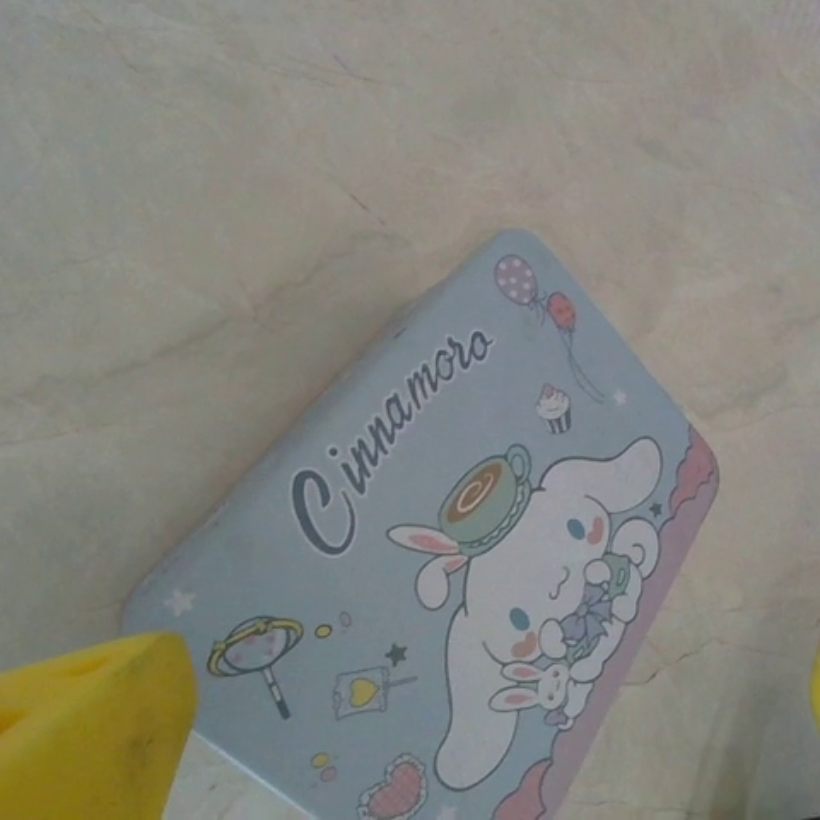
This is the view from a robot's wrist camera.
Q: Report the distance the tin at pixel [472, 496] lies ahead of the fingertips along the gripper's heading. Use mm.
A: 99
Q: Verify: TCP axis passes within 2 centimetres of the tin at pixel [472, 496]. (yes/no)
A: No.
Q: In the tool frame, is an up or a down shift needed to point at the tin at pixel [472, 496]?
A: down
